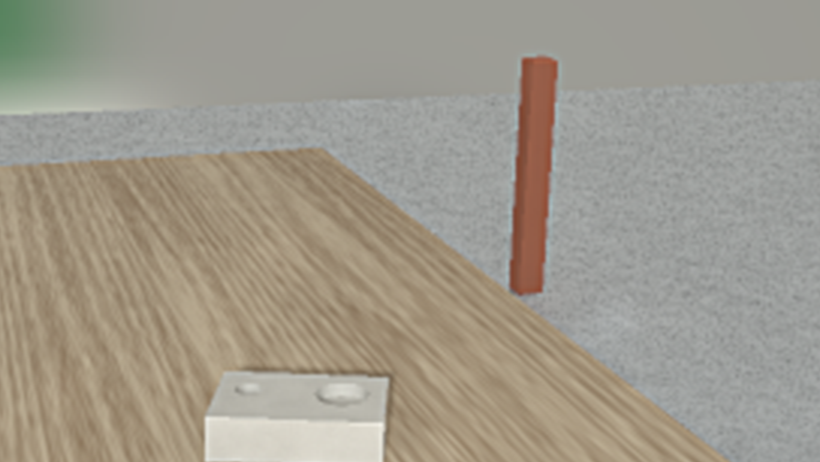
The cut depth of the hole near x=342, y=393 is 0.8 cm.
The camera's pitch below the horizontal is 18°.
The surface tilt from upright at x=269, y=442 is 0°.
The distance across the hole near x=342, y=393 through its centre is 2.7 cm.
